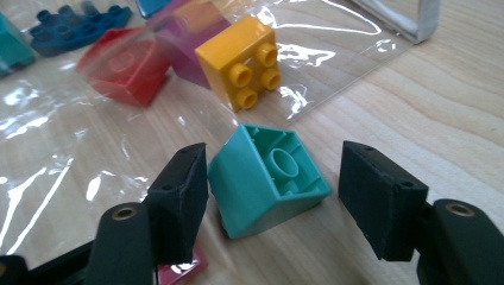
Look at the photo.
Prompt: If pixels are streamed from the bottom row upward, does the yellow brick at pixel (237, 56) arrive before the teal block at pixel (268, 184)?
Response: no

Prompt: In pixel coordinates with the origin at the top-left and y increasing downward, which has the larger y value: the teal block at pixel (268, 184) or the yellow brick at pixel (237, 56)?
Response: the teal block

